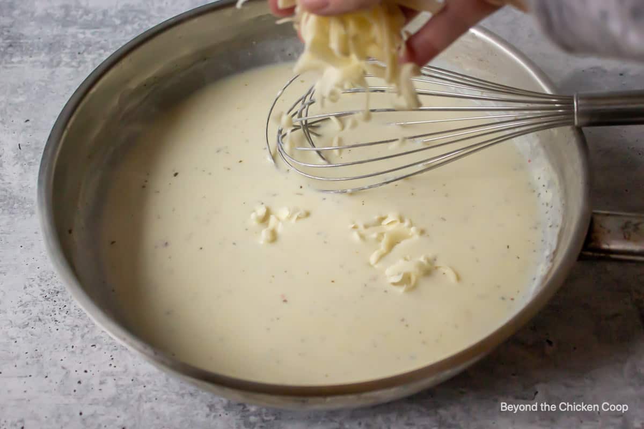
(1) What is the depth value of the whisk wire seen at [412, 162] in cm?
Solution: 47.6 cm
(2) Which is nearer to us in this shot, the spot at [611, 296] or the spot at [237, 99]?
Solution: the spot at [611, 296]
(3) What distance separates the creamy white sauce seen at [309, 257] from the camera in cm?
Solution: 43.8 cm
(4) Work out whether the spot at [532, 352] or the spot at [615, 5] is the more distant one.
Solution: the spot at [532, 352]
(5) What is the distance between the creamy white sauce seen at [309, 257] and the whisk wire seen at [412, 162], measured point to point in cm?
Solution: 8.5 cm
